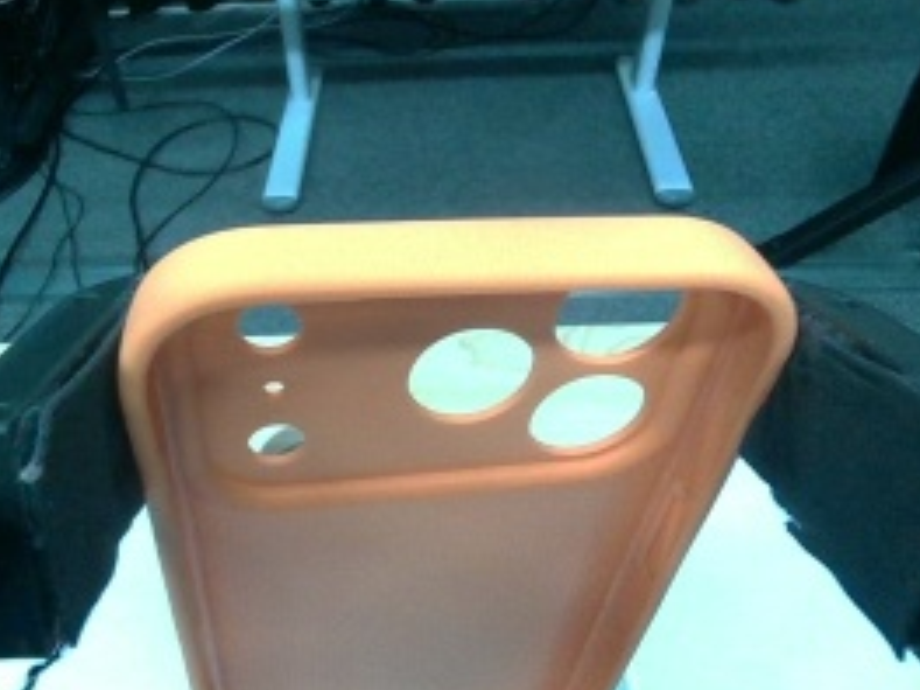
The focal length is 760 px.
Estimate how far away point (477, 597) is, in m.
0.111
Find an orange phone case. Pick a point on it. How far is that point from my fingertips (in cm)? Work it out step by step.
Where the fingertips would meet: pixel (433, 322), depth ≈ 11.2 cm
Orange phone case: pixel (414, 551), depth ≈ 9.9 cm
Ahead = object depth - fingertip depth = 9.9 - 11.2 = -1.3 cm
Right of the fingertips ≈ -0.3 cm
Down from the fingertips ≈ 2.9 cm
Distance = √(ahead² + right² + down²) = √((-1.3)² + (-0.3)² + 2.9²) = 3.2 cm
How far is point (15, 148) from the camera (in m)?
1.580
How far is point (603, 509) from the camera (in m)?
0.098
